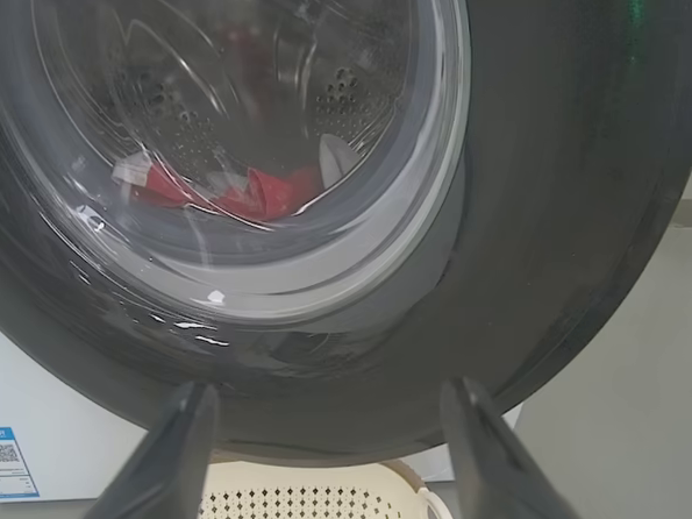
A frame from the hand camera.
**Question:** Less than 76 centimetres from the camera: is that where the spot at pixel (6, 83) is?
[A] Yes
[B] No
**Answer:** A

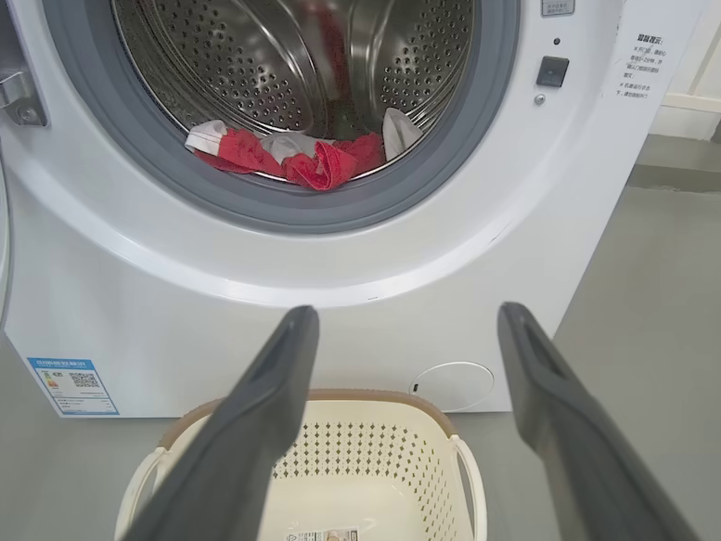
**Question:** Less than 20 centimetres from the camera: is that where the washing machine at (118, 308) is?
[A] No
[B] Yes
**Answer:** A

